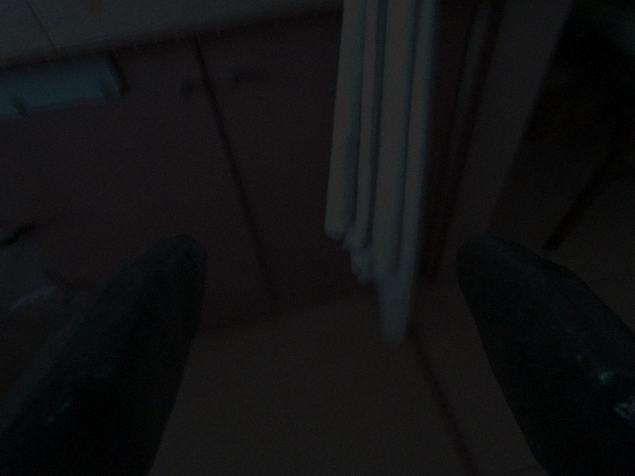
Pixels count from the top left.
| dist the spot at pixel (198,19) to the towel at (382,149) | 9.4 inches |
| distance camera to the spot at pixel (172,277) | 3.0 inches |
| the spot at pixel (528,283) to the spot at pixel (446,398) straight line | 31.0 inches |
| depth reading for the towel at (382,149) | 18.8 inches |
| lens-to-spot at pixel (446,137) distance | 24.2 inches |
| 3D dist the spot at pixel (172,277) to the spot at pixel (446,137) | 23.8 inches |
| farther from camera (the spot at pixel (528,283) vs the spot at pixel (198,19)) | The spot at pixel (198,19) |
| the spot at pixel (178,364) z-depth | 3.0 inches |
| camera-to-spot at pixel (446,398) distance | 30.2 inches |
